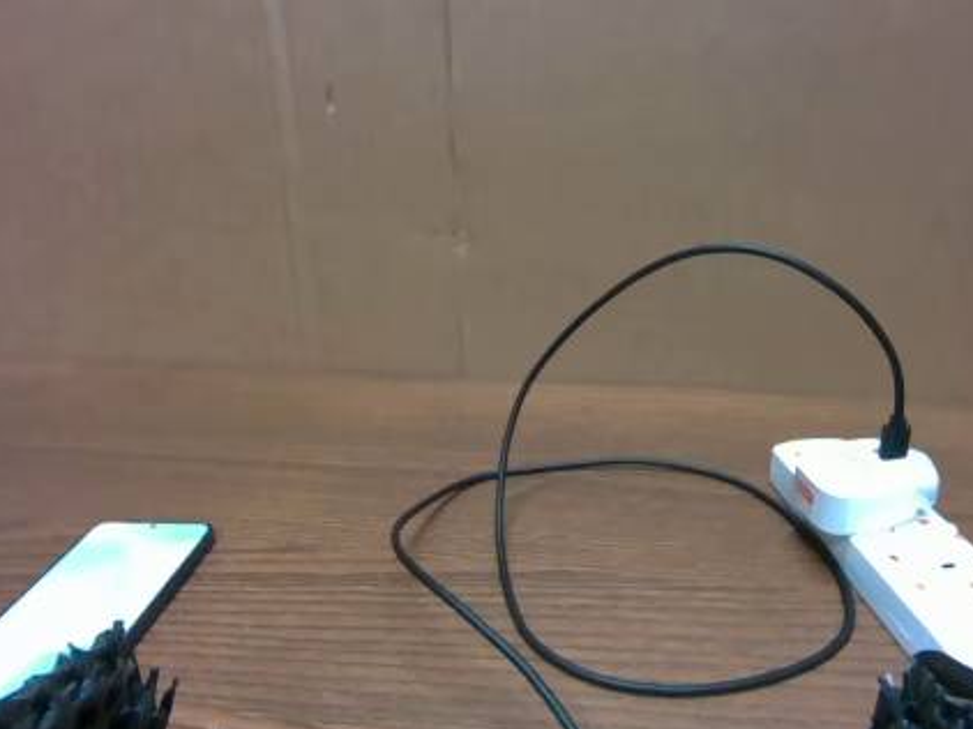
| fingertip advance needed to reach the phone | 10 inches. |
| lateral move to align with the phone | Left by 9 inches. |
